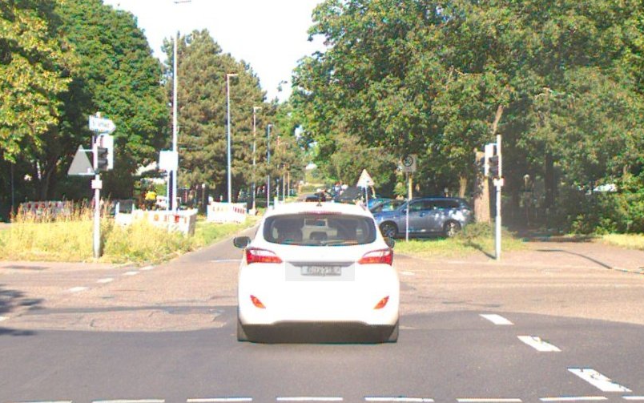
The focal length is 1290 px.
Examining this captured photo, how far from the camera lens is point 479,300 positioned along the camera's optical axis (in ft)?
66.9

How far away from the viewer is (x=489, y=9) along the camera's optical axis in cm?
4199

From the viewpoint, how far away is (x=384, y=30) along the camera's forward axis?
1567 inches

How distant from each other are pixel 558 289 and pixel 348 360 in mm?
10993

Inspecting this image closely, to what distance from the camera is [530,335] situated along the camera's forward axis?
15.1 metres

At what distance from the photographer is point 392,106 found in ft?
134

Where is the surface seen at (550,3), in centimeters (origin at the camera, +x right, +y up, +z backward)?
(715, 590, -4026)

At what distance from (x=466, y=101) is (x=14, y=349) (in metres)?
26.3

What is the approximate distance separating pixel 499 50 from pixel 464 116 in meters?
3.75

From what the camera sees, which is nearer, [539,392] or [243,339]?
[539,392]

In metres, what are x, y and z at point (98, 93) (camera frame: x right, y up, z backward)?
(-13.64, 6.33, -79.65)

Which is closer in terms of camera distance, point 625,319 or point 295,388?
point 295,388

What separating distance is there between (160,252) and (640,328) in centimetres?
2202

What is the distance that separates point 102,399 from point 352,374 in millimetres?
2383

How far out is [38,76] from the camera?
65.7 m

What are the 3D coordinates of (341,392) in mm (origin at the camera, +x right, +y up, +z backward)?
(159, -1476, -10492)

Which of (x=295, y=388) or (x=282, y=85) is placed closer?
(x=295, y=388)

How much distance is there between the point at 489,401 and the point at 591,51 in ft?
117

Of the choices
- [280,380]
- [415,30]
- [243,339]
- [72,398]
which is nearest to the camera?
[72,398]

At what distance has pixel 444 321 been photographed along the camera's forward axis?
663 inches

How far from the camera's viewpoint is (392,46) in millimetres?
39849

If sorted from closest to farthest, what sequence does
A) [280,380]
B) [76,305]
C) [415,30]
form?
[280,380] < [76,305] < [415,30]

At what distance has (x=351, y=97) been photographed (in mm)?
43928
